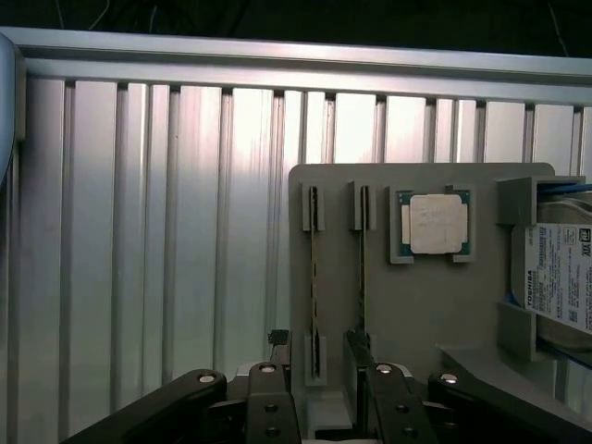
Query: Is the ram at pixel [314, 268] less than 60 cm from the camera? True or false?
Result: True.
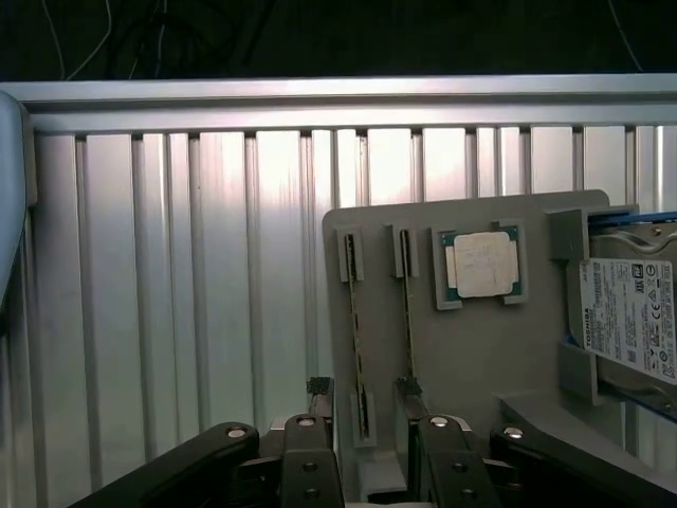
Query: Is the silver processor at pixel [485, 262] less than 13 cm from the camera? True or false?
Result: False.
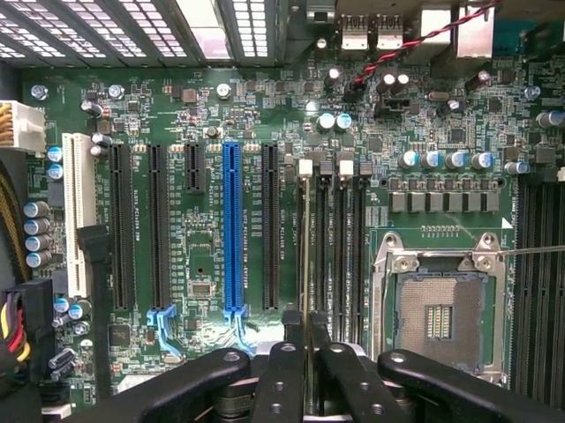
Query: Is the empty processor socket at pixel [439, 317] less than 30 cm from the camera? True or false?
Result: True.
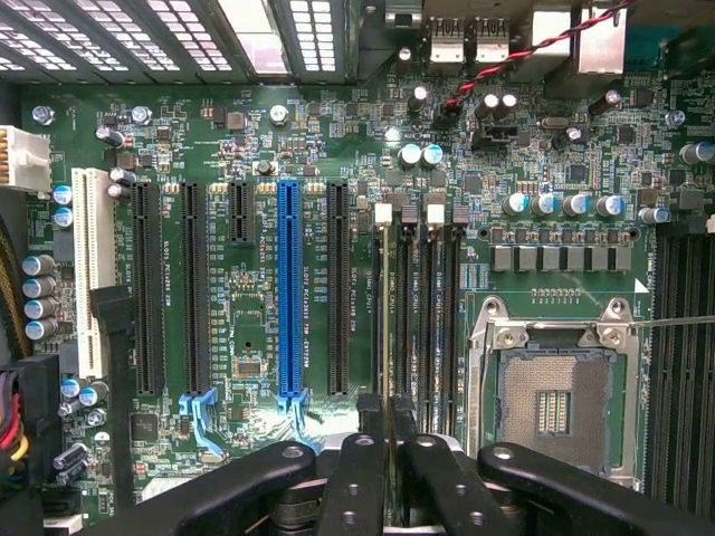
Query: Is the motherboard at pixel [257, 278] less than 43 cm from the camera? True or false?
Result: True.
